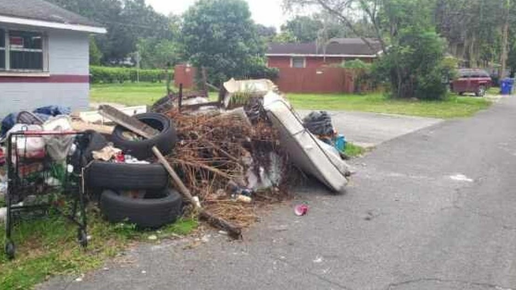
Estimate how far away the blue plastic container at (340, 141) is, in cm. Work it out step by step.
Opposite edges: (340, 134), (340, 151)
Real size ≈ 36.0 cm
Apparent size = 151 - 134 = 17 px
Focal length ≈ 540 px
Distance from the camera = focal length × real size / apparent size = 540 × 36.0 / 17 = 1143.5 cm
